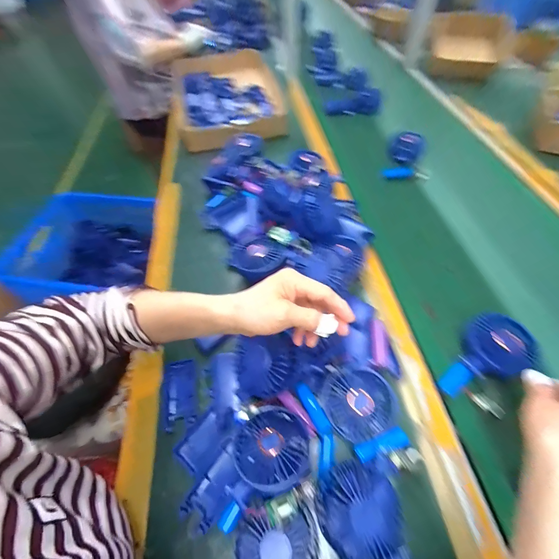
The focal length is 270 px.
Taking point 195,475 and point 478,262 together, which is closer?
point 195,475

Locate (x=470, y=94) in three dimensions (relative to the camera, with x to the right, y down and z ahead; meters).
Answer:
(0.749, -0.727, 1.081)

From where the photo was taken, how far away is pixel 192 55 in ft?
3.83

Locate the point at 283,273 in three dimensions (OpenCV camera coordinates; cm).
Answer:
(0.4, -0.6, 26.9)

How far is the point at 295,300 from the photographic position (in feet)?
0.89

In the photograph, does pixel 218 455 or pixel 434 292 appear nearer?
pixel 218 455

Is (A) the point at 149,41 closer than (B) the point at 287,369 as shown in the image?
No

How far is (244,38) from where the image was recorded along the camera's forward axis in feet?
3.94

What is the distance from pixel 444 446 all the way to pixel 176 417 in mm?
355

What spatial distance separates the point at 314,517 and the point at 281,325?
0.22 m

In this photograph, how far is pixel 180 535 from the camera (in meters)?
0.31

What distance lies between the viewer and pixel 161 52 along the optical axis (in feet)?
3.62

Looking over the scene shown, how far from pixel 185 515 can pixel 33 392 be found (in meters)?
0.21

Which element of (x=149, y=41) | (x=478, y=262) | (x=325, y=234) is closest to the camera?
(x=325, y=234)

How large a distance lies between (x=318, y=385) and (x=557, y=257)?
51.9 cm

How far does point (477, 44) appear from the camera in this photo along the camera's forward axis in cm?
102.6

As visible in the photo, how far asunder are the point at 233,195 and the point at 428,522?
2.034 ft

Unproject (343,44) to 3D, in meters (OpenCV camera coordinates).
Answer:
(0.331, -1.218, 1.425)

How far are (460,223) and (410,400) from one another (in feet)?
1.29

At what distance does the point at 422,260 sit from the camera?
609mm

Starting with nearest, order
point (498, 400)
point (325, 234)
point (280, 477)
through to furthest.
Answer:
point (280, 477), point (498, 400), point (325, 234)

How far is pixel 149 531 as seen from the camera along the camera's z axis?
31.4 centimetres

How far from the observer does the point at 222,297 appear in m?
0.28
